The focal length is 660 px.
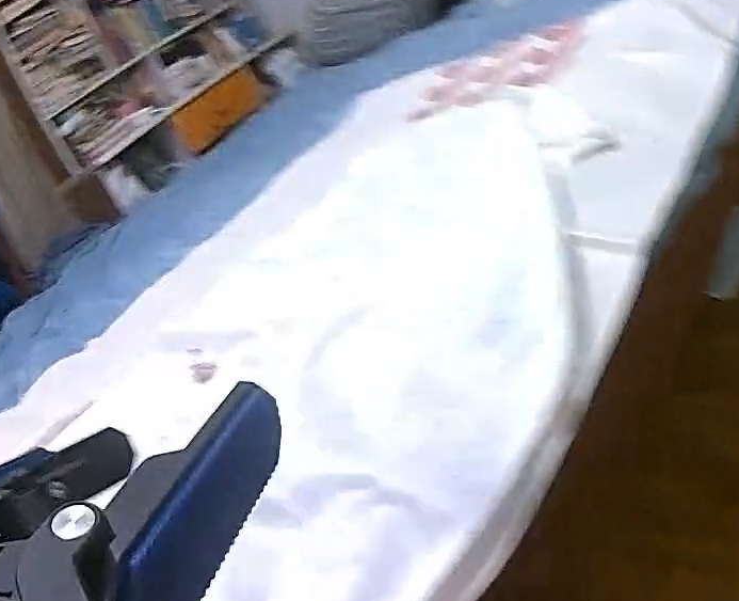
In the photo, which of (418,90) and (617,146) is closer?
(617,146)

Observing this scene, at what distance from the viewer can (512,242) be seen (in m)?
0.516

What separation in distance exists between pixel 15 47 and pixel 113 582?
2.747m

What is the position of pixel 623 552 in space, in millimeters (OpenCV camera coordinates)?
(318, 350, 791)

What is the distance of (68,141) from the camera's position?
2.401 meters

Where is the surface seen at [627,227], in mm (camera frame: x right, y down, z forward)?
(207, -57, 497)

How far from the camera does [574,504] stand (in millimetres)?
411

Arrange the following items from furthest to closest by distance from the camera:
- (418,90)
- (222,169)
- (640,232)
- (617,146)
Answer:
(222,169) → (418,90) → (617,146) → (640,232)

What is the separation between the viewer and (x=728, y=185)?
68.6 centimetres

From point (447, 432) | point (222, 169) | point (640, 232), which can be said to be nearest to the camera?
point (447, 432)

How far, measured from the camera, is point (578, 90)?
75.5cm

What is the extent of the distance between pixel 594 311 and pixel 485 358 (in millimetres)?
88

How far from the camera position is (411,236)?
2.281 ft

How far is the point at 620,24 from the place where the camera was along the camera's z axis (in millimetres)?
895

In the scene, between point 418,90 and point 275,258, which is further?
point 418,90

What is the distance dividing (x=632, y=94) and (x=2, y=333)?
5.638ft

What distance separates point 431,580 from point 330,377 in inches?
7.61

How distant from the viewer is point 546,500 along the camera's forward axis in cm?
37.3

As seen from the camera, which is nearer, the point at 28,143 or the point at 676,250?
the point at 676,250

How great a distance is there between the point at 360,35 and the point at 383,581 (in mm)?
1981

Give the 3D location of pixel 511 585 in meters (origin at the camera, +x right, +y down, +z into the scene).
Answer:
(0.076, 0.176, 0.368)

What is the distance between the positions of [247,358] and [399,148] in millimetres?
491

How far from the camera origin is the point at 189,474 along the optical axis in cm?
9.9
